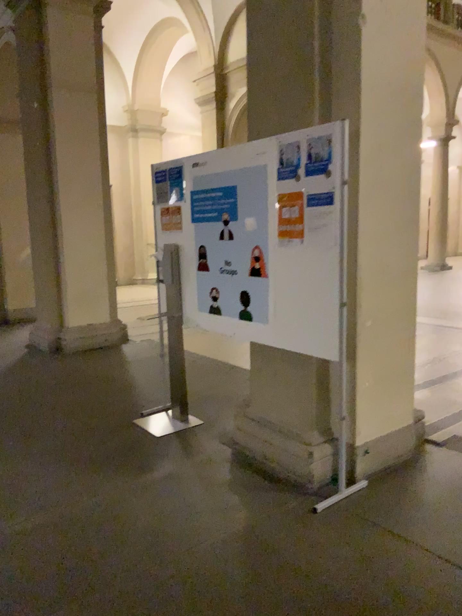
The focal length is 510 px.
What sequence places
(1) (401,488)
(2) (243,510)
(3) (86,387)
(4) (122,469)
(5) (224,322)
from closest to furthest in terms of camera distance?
(2) (243,510), (1) (401,488), (4) (122,469), (5) (224,322), (3) (86,387)

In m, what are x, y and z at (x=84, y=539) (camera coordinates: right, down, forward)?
(-0.68, 1.11, 2.38)

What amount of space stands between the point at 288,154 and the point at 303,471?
1749 mm

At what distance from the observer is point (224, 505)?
2664 mm

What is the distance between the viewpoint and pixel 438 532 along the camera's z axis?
2398 millimetres

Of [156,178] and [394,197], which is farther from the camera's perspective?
[156,178]

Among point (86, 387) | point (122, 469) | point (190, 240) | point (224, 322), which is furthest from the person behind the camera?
point (86, 387)

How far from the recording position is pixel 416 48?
9.13ft

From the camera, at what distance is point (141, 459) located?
126 inches

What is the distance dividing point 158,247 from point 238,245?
86cm

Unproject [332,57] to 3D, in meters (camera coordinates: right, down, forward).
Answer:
(0.53, -1.27, 2.66)

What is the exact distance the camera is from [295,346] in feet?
9.42

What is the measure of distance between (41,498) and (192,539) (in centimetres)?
93

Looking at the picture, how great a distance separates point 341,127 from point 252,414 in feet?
5.87

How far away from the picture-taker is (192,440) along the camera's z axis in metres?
3.51

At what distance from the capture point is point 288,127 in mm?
2850

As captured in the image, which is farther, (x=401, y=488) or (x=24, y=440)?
(x=24, y=440)

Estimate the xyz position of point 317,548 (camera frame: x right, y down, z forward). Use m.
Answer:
(0.39, 1.10, 2.28)

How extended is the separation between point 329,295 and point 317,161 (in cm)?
69

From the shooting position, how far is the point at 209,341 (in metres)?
4.84

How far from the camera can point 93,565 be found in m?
2.19

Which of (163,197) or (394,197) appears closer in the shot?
(394,197)

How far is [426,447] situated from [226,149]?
7.55ft
